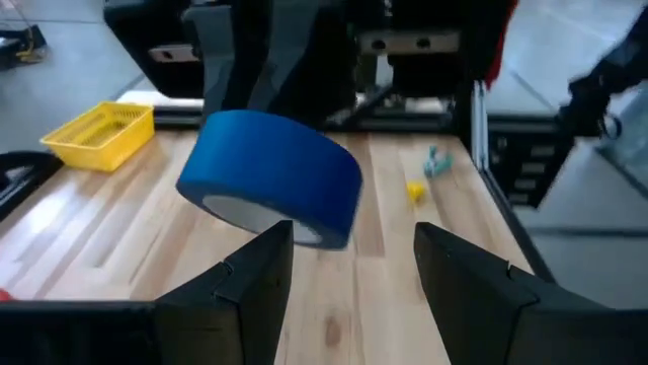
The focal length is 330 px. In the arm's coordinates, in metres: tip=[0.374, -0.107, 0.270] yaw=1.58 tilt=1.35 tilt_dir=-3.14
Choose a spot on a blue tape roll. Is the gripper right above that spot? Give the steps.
Blue tape roll: at (271, 178)
Going straight down, the gripper lands at: (356, 243)
Gap right in the picture ≈ -0.027 m
Gap up in the picture ≈ -0.003 m
Picture right, in the arm's axes = (cos(yaw), sin(yaw)) = (cos(1.58), sin(1.58)) = (-0.009, 1.000)
Picture up, in the arm's axes = (-sin(yaw), cos(yaw)) = (-1.000, -0.009)
Move = gap right × picture right + gap up × picture up = -0.027 × (-0.009, 1.000) + (-0.003) × (-1.000, -0.009) = (0.003, -0.027) m
Goal = tip + move = (0.374, -0.107) + (0.003, -0.027) = (0.377, -0.134) m
Length of the move = √(0.003² + (-0.027)²) = 0.027 m
Lined up (within 0.02 m)? 0.027 ≥ 0.02, so no
